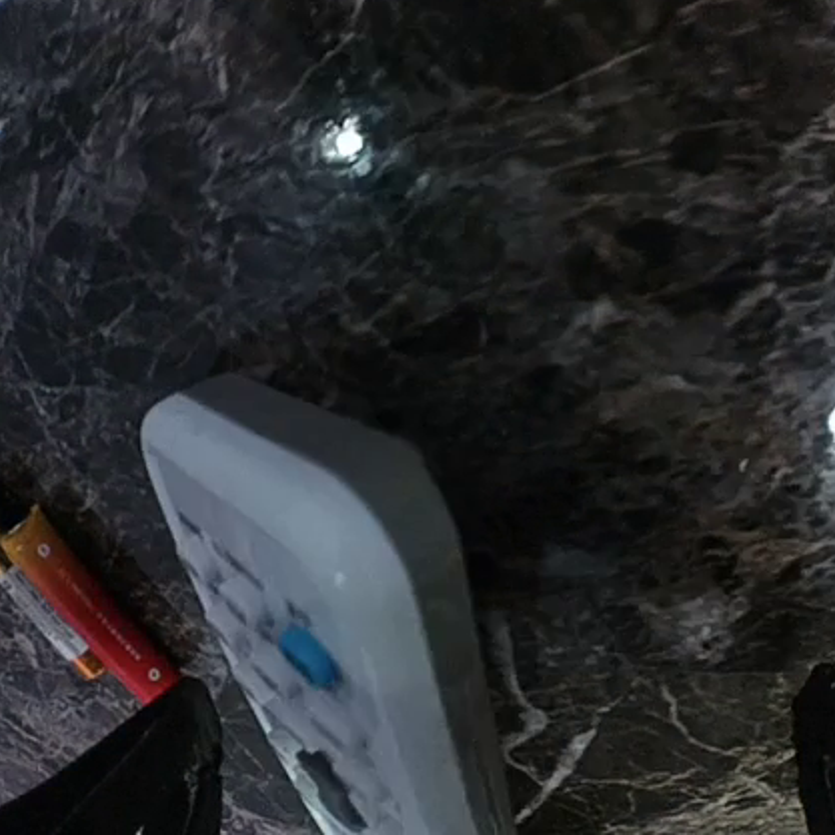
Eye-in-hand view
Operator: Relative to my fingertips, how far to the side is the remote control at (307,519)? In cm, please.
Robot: left: 1.9
